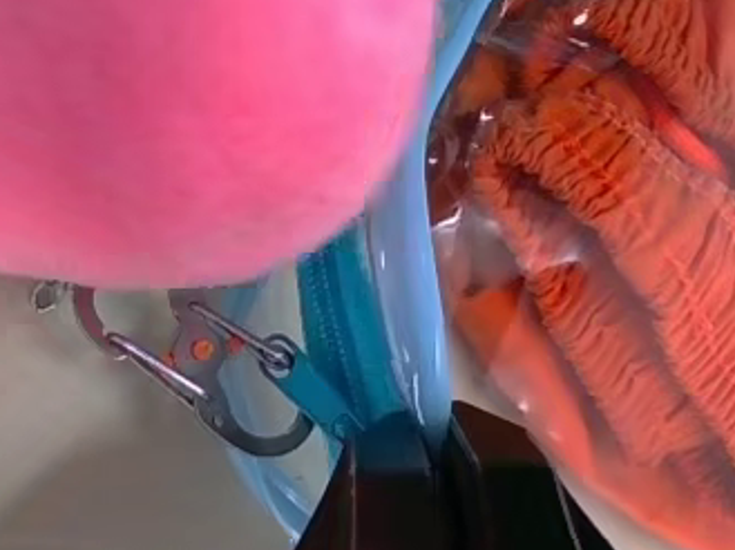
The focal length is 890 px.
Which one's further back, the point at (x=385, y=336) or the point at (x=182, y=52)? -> point at (x=385, y=336)
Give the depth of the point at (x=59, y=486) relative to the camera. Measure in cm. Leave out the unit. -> 10.9
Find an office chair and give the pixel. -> office chair not found
